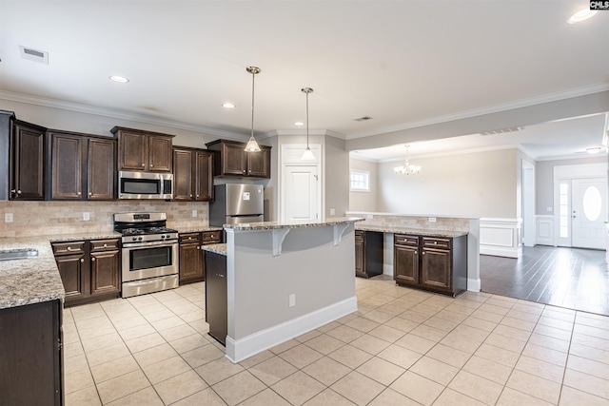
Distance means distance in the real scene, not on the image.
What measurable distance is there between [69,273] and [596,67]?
255 inches

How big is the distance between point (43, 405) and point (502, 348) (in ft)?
11.4

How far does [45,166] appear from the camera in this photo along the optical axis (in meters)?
3.96

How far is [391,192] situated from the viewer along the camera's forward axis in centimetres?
999

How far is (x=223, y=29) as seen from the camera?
2.43 meters

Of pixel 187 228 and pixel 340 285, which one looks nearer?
pixel 340 285

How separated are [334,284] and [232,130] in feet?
12.3

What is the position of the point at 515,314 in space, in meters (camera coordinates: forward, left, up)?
(3.75, -2.62, -1.38)

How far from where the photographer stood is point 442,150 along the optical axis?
330 inches

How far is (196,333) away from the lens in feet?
10.6

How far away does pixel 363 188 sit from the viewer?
32.2 ft

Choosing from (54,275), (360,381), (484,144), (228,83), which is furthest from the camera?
(484,144)

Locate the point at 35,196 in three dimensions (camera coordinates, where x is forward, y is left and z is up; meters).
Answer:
(3.83, 3.41, 0.08)

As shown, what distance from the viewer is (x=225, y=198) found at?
534 centimetres

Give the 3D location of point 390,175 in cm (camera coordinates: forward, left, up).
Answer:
(1002, -286, 92)

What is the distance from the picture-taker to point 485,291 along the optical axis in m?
4.70

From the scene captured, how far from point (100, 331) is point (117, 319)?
0.34 meters

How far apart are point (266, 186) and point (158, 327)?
334 cm

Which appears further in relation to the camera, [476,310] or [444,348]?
[476,310]

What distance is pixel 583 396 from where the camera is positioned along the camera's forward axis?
218 centimetres

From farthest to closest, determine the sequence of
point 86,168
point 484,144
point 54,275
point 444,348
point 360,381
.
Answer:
point 484,144, point 86,168, point 444,348, point 360,381, point 54,275

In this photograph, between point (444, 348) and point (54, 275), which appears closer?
point (54, 275)

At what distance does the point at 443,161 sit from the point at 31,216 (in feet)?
29.8
